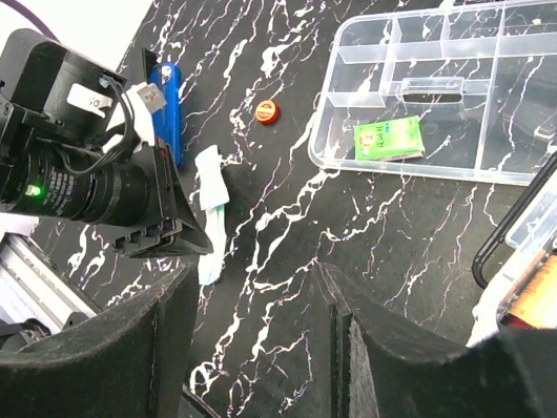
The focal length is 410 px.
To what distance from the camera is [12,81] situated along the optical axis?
251mm

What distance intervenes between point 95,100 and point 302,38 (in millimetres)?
267

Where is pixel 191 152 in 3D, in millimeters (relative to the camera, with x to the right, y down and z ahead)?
(-103, -66, 494)

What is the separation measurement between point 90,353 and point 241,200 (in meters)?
0.38

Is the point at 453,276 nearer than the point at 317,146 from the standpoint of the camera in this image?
Yes

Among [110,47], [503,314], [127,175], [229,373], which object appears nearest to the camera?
[503,314]

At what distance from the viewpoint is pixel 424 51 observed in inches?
15.40

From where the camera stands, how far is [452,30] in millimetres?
386

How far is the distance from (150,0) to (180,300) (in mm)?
623

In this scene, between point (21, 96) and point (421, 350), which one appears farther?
point (21, 96)

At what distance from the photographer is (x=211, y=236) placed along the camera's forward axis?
17.37 inches

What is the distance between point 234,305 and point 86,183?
189mm

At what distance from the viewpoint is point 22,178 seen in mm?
260

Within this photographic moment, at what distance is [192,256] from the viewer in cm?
45.1

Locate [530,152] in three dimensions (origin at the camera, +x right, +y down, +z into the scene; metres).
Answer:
(0.199, -0.044, 0.327)

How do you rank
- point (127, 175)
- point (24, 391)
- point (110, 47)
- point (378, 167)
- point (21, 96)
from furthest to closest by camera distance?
point (110, 47) > point (378, 167) > point (127, 175) > point (21, 96) > point (24, 391)

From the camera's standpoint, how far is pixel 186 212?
39.6 cm

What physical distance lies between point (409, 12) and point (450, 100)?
0.306 ft

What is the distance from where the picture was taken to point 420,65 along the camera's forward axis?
0.39m

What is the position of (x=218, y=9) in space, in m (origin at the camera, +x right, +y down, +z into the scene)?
(-0.079, -0.258, 0.543)

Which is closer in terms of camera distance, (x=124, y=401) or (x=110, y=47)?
(x=124, y=401)

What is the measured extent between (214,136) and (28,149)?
24.4 cm

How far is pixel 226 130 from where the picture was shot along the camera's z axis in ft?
1.57
